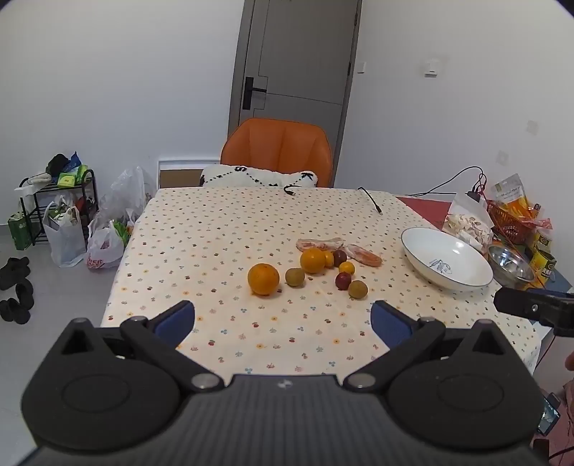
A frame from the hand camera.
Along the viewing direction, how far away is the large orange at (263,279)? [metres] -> 0.333 m.
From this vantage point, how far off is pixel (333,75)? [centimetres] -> 170.5 cm.
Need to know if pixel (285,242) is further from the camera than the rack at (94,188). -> No.
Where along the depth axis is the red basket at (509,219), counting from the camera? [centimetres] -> 67.9 cm.
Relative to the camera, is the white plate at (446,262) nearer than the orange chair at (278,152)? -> Yes.
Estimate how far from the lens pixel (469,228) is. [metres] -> 0.564 m.
